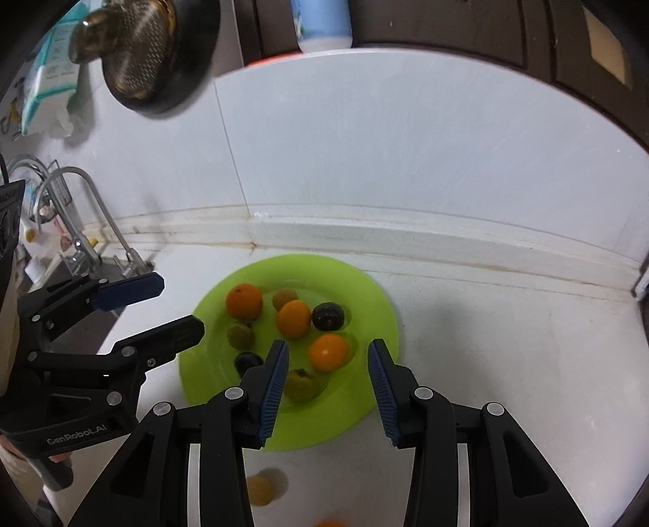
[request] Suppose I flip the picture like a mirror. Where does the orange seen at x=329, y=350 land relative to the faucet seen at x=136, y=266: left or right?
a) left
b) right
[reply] a
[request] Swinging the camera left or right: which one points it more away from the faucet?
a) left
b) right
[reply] b
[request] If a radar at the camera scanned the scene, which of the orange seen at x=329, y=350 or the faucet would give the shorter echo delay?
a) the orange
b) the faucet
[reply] a
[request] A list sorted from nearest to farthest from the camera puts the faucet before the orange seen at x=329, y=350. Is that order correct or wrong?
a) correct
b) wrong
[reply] b
